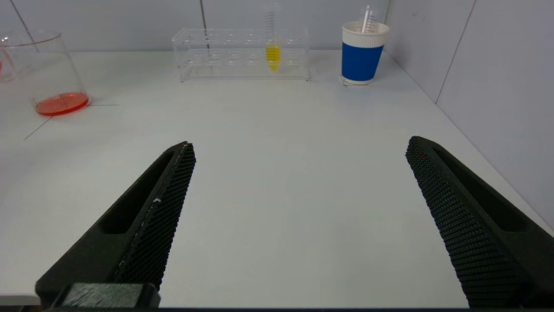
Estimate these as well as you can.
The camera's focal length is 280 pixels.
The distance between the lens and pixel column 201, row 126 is 39.6 centimeters.
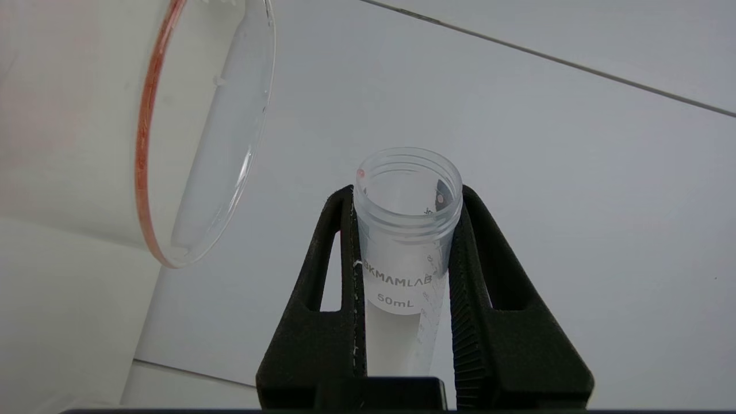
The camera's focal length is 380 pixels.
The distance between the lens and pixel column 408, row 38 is 38.5 centimeters.
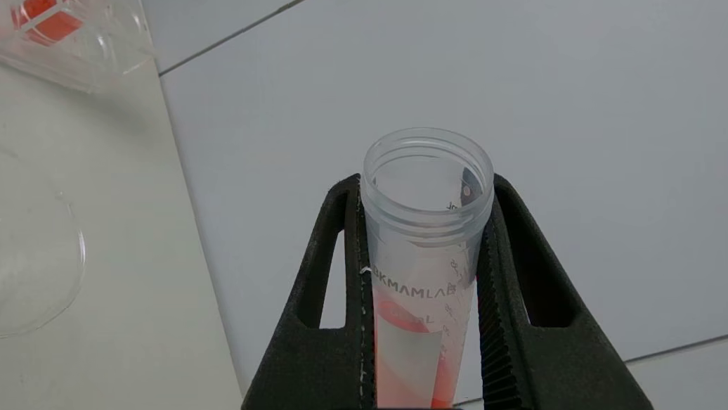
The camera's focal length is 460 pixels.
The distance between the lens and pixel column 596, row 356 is 7.4 centimeters.
